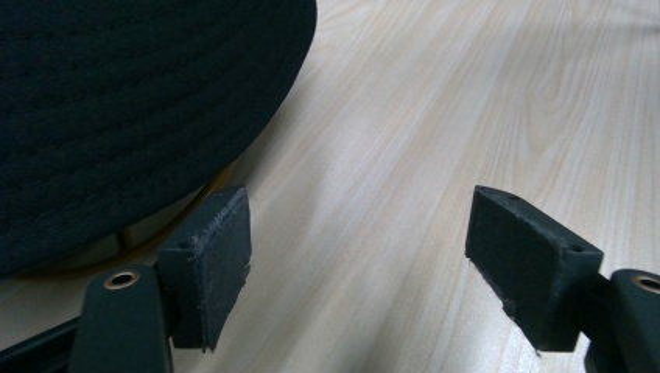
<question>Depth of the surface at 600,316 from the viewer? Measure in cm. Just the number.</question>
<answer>6.5</answer>
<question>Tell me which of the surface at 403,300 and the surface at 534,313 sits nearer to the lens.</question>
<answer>surface at 534,313</answer>
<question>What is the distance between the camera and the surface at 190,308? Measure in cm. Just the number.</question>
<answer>6.9</answer>
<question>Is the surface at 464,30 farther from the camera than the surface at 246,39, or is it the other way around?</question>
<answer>surface at 464,30</answer>
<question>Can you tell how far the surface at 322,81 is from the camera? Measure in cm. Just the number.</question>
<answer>24.4</answer>
